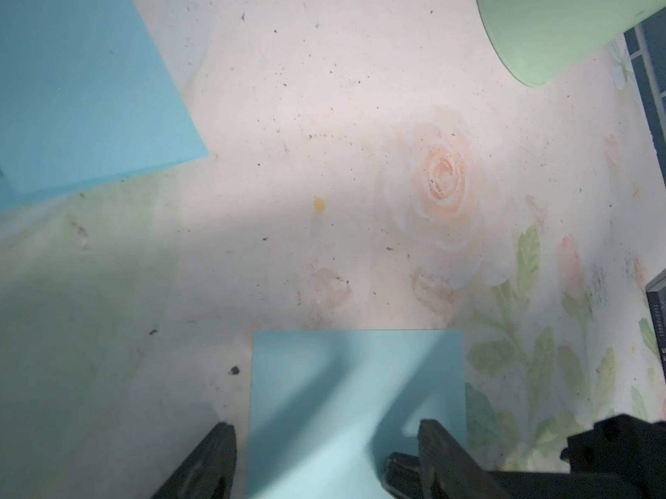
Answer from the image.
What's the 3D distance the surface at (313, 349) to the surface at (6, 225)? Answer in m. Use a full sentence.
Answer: The actual distance between the surface at (313, 349) and the surface at (6, 225) is close to 0.099m.
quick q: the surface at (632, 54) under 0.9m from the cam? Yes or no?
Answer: yes
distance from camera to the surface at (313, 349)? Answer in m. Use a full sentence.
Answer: In this image, the depth of the surface at (313, 349) is roughly 0.111m.
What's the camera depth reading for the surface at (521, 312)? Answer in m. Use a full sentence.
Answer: By my estimate, the surface at (521, 312) is 0.188m from the camera.
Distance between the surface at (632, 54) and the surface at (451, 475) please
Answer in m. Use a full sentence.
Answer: The Euclidean distance from the surface at (632, 54) to the surface at (451, 475) measures 0.604m.
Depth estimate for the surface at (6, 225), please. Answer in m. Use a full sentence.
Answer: From where the picture was taken, the surface at (6, 225) is about 0.074m away.
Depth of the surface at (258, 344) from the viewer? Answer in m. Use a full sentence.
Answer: From the viewpoint of this photo, the surface at (258, 344) is 0.101m away.
